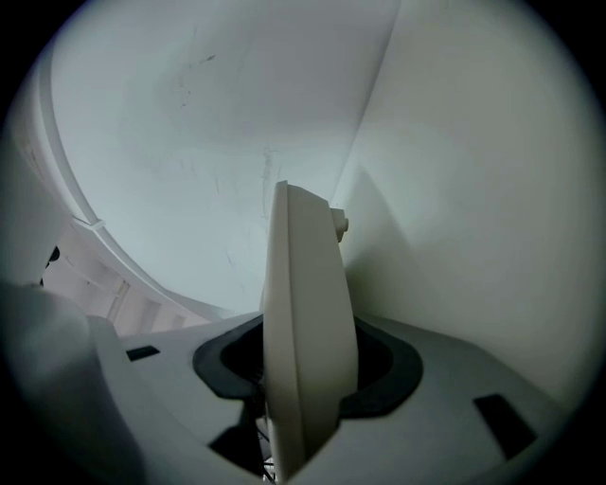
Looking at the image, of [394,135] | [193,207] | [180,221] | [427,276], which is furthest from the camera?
[180,221]

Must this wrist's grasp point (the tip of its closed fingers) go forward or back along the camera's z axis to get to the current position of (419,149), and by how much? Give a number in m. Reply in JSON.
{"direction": "back", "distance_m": 0.031}

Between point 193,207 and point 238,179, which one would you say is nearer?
point 238,179

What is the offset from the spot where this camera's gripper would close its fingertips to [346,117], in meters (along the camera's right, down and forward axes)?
(0.068, -0.238, 0.065)

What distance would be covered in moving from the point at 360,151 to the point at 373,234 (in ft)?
0.417

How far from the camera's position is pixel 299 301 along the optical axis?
0.080 m

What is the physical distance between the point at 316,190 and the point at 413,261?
230 millimetres

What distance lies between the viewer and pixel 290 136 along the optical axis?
203 millimetres

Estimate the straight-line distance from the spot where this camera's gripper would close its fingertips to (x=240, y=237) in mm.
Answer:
363

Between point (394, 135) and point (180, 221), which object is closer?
point (394, 135)

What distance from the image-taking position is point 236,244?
441 mm

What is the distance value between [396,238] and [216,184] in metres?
0.348

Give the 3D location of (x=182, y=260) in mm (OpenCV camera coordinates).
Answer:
(-631, 99, 594)

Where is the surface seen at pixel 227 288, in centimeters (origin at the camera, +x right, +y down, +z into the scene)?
(-47.9, 29.4, 79.1)

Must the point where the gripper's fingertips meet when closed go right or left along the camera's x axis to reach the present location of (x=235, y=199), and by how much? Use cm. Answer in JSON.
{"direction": "left", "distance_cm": 15.8}

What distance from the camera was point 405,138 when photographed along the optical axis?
0.089m

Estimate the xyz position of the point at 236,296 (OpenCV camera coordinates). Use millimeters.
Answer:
(-485, 393, 902)

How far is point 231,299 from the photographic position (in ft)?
3.216

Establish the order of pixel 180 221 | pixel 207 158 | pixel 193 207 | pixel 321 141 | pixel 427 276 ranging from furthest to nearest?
pixel 180 221 → pixel 193 207 → pixel 207 158 → pixel 321 141 → pixel 427 276

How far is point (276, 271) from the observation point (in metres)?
0.087

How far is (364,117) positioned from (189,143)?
322mm

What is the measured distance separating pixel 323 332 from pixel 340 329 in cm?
1.1

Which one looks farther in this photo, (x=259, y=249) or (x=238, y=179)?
(x=259, y=249)

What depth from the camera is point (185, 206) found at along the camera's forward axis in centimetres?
33.4

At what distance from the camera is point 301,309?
7.8 cm

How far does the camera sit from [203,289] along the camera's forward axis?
3.016ft

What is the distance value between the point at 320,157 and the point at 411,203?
187 millimetres
